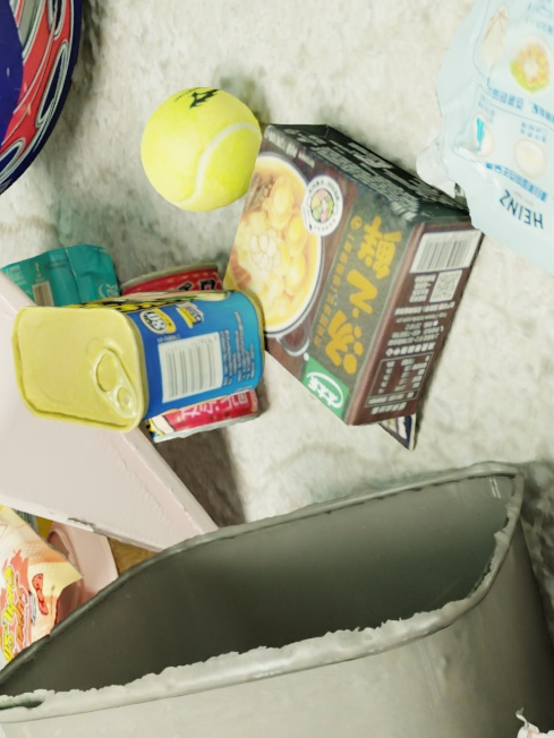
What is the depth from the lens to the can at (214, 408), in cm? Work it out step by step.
Edges: (162, 270), (205, 432)
Actual size across the view ≈ 9.7 cm
Apparent size = √((205 - 162)² + (432 - 270)²) = 168 px
Focal length ≈ 1040 px
Distance = focal length × actual size / apparent size = 1040 × 9.7 / 168 = 60.0 cm
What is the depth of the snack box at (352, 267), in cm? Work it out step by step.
Edges: (392, 161), (313, 395)
Actual size across the view ≈ 11.8 cm
Apparent size = √((392 - 313)² + (395 - 161)²) = 247 px
Distance = focal length × actual size / apparent size = 1040 × 11.8 / 247 = 49.7 cm
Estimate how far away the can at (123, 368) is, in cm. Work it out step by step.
Edges: (16, 376), (263, 347)
Actual size across the view ≈ 12.3 cm
Apparent size = √((263 - 16)² + (376 - 347)²) = 249 px
Distance = focal length × actual size / apparent size = 1040 × 12.3 / 249 = 51.4 cm
